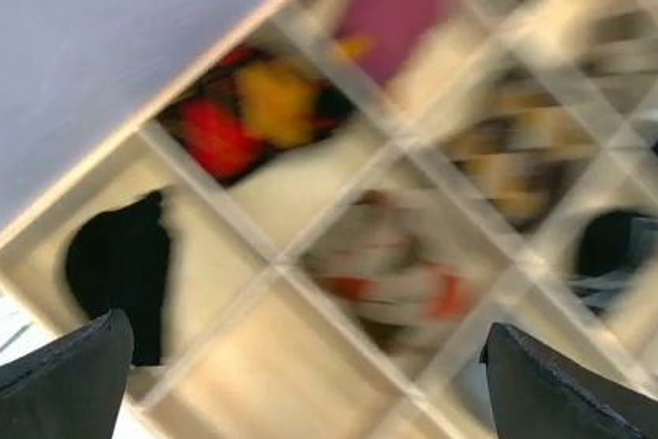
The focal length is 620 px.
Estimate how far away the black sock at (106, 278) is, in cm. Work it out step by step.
True size: about 5.7 cm
Edge pixels: (65, 278), (169, 278)
Size in pixels = 169 - 65 = 104 px
Depth = focal length * true size / size in pixels = 620 * 5.7 / 104 = 34.0 cm
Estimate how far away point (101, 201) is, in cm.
36.3
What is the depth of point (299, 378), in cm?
38.4
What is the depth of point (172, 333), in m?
0.362
